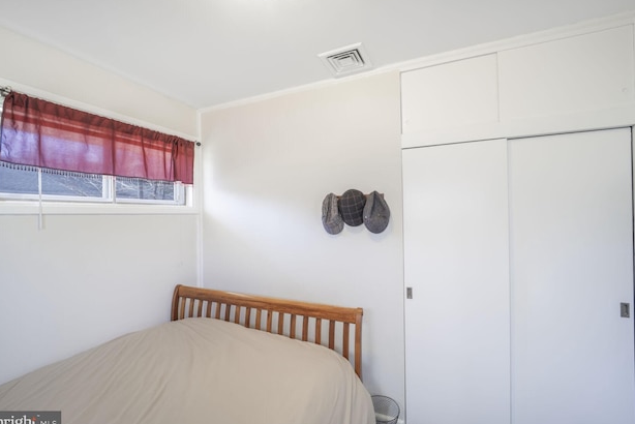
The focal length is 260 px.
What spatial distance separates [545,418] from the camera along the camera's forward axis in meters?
1.48

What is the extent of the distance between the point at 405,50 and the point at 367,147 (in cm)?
64

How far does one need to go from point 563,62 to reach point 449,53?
2.00ft

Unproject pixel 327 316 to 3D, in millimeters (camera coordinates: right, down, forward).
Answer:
(69, 713, 1761)

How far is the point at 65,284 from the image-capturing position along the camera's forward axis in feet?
5.49

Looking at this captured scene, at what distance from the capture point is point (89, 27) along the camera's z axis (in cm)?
148

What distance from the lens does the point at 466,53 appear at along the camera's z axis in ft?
5.43

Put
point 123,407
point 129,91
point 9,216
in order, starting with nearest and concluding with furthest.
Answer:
point 123,407 → point 9,216 → point 129,91

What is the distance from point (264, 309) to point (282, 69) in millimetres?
1787

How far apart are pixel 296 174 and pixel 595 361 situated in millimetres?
2164

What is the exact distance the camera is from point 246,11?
4.44 ft

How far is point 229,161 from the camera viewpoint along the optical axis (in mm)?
2450

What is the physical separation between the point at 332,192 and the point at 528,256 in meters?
1.31

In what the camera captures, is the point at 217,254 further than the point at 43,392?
Yes

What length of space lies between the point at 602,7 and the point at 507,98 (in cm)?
54

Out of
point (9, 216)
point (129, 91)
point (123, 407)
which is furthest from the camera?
point (129, 91)

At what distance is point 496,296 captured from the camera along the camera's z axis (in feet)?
5.15

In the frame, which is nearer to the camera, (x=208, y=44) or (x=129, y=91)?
(x=208, y=44)

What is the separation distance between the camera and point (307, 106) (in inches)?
83.1

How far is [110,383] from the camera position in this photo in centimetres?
136

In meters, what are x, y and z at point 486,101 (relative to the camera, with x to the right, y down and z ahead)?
(1.06, -0.69, 1.62)

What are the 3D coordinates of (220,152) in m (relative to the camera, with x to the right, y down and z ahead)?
(-0.92, -0.56, 2.49)

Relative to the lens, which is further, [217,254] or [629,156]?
[217,254]
